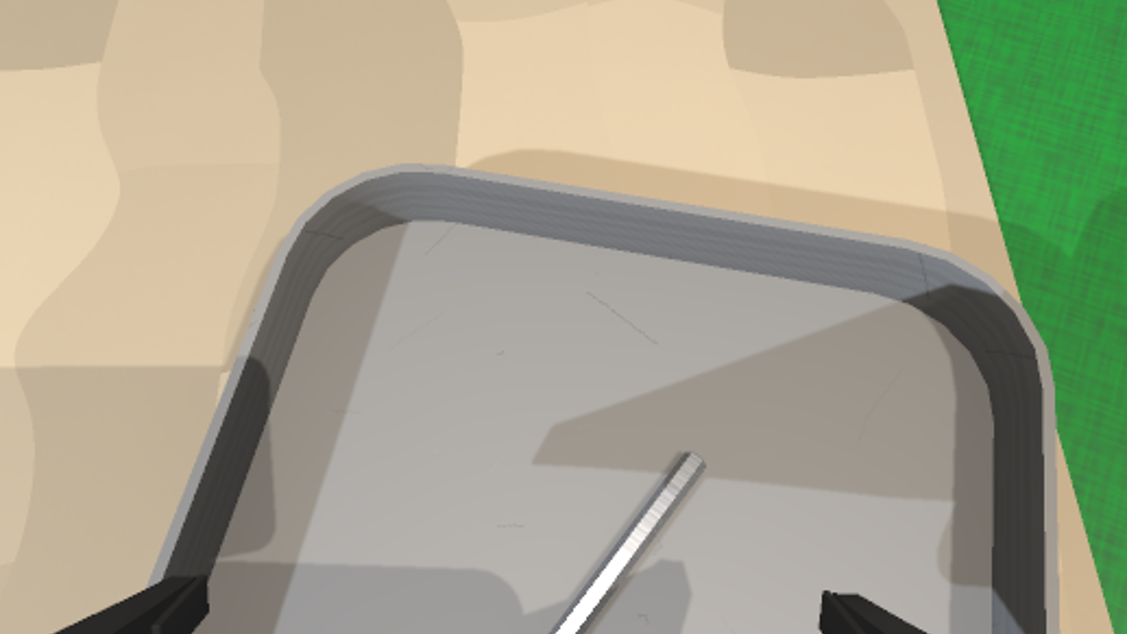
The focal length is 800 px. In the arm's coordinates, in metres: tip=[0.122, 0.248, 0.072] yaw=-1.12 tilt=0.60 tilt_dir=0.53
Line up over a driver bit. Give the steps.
Driver bit: pixel (596, 595)
Going straight down, the gripper lands at: (525, 632)
Error right in the image ~ 0.013 m
Error up in the image ~ 0.006 m
Image right, in the arm's axes = (cos(yaw), sin(yaw)) = (cos(-1.12), sin(-1.12)) = (0.436, -0.900)
Image up, in the arm's axes = (-sin(yaw), cos(yaw)) = (0.900, 0.436)
Move = error right * image right + error up * image up = 0.013 * (0.436, -0.900) + 0.006 * (0.900, 0.436) = (0.011, -0.009) m
Goal = tip + move = (0.122, 0.248) + (0.011, -0.009) = (0.133, 0.239) m
Distance to move = sqrt(0.011**2 + (-0.009)**2) = 0.014 m
Lined up to begin with (within 0.02 m)? 0.014 < 0.02, so yes
